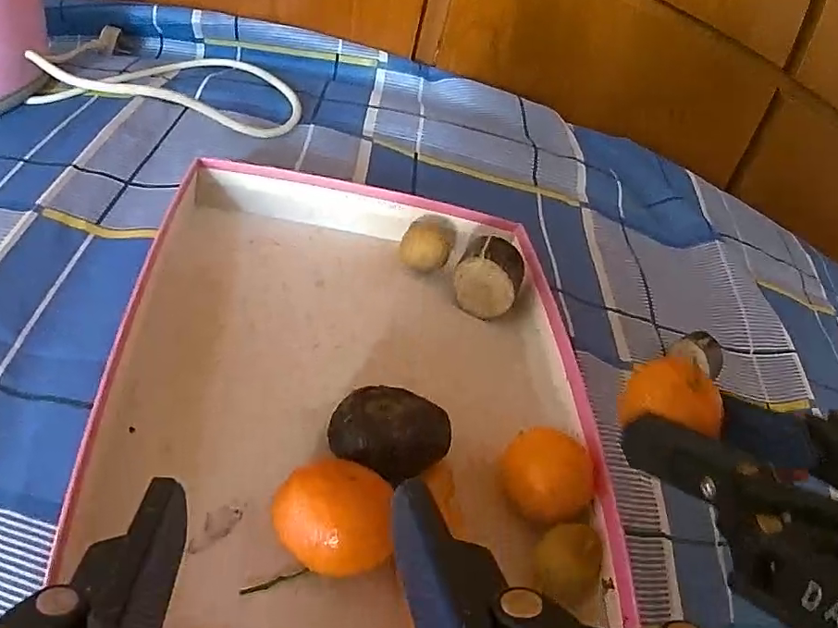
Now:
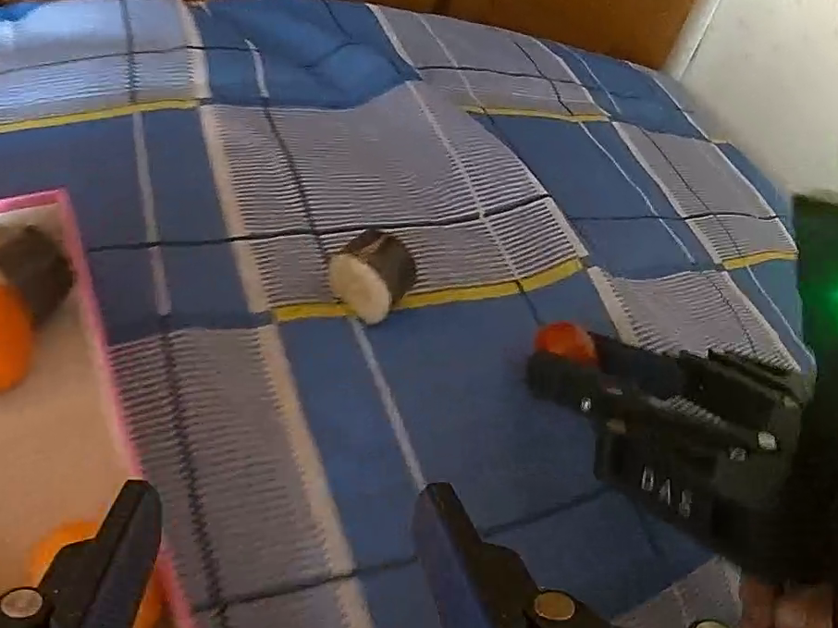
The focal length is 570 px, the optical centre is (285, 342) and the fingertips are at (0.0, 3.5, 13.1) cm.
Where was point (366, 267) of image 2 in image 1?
[701, 351]
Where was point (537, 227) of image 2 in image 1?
[784, 371]
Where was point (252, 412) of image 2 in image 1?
[620, 420]
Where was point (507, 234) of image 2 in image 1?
[765, 369]
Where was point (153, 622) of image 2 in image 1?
[583, 507]
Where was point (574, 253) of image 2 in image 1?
[805, 395]
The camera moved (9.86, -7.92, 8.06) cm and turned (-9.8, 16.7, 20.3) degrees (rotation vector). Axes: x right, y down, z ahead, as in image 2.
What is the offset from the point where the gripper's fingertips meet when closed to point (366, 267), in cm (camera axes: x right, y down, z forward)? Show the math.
In image 1: (701, 351)
Lens distortion: too large to triangulate
Depth by eye ≈ 22.0 cm
Right of the camera = (x − centre x) × depth / focal length = (366 − 285) × 22.0 / 570 = 3.1 cm
Down from the camera = (y − centre y) × depth / focal length = (267 − 342) × 22.0 / 570 = -2.9 cm
From the fingertips = (right, down, depth) − fingertips = (3.1, -2.9, 22.0) − (0.0, 3.5, 13.1) = (3.1, -6.4, 8.9) cm
Is that point where the fingertips would close? no
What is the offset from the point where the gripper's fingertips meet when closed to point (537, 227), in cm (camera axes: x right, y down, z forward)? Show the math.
In image 1: (784, 371)
Lens distortion: too large to triangulate
Depth by eye ≈ 27.4 cm
Right of the camera ≈ 13.3 cm
Down from the camera ≈ -6.0 cm
From the fingertips = (right, down, depth) − fingertips = (13.3, -6.0, 27.4) − (0.0, 3.5, 13.1) = (13.3, -9.5, 14.3) cm
Is that point where the fingertips would close? no
